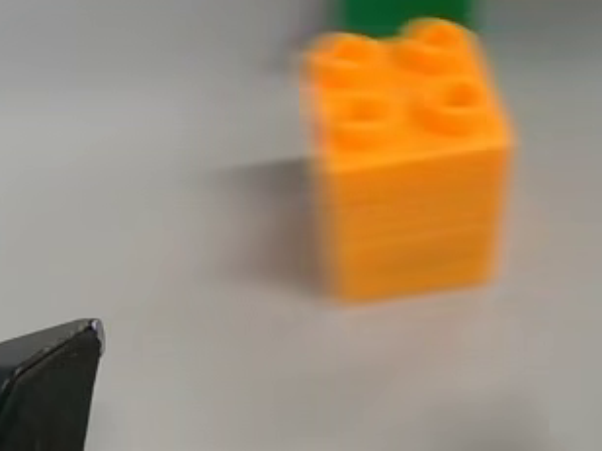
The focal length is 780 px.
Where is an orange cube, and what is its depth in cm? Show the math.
Pixel: (413, 125)
Endpoints: (402, 33), (428, 290)
Apparent span = sqrt((428 - 402)^2 + (290 - 33)^2) = 258 px
Actual span: about 4.6 cm
Distance = focal length * actual span / apparent span = 780 * 4.6 / 258 = 13.9 cm
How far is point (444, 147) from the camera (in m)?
0.123
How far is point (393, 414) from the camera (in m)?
0.130
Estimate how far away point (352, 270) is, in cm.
14.0
